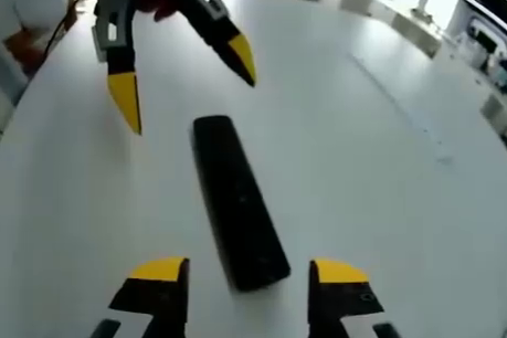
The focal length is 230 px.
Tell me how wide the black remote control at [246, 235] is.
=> My estimate is 4.1 cm.
